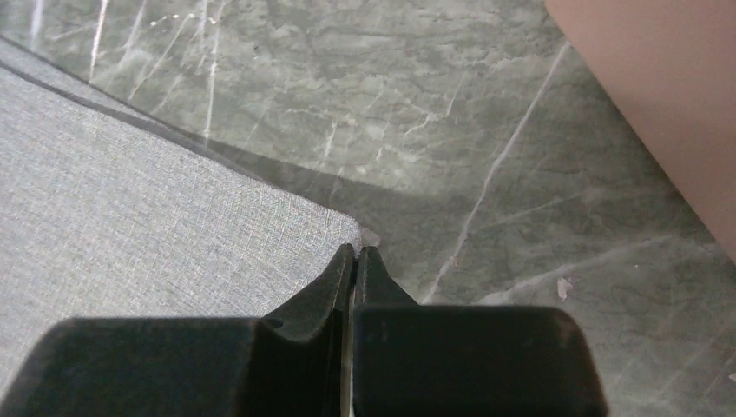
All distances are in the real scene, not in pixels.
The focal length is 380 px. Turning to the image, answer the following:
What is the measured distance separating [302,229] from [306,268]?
1.9 centimetres

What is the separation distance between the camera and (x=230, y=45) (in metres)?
0.19

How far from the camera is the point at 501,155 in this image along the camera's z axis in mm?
169

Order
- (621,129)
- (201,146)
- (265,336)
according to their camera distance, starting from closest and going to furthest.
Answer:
(265,336) < (621,129) < (201,146)

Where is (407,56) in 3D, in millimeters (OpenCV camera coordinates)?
(15, -70, 175)

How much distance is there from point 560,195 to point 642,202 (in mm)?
34

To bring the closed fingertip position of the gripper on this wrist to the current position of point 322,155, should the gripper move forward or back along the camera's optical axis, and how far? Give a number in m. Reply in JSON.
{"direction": "forward", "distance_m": 0.032}

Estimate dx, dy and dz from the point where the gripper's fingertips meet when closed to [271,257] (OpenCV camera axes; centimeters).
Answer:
(-4.5, 0.6, 3.5)

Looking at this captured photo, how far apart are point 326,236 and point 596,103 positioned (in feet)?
0.44

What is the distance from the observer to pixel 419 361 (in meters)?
0.03

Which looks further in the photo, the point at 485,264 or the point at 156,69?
the point at 156,69

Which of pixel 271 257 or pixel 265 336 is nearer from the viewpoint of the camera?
pixel 265 336

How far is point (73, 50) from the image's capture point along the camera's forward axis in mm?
202

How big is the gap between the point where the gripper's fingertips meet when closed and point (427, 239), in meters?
0.04

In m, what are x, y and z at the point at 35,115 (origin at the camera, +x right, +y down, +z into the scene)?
(-0.188, -0.050, 0.206)

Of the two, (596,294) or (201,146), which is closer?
(596,294)

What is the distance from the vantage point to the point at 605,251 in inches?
6.42

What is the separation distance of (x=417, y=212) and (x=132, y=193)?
0.490ft

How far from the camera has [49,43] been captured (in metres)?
0.20

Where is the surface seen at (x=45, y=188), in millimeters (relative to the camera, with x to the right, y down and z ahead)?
(-181, -10, 205)

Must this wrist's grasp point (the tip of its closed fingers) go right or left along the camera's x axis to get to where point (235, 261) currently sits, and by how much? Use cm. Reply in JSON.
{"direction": "left", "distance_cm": 6.4}

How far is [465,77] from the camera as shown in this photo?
171 mm

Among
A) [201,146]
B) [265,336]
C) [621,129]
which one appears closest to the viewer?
[265,336]

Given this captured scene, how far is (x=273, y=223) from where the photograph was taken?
7.23 inches

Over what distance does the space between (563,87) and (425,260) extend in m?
0.10

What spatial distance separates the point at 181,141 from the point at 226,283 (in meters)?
0.08

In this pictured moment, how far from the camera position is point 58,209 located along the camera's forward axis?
0.668 feet
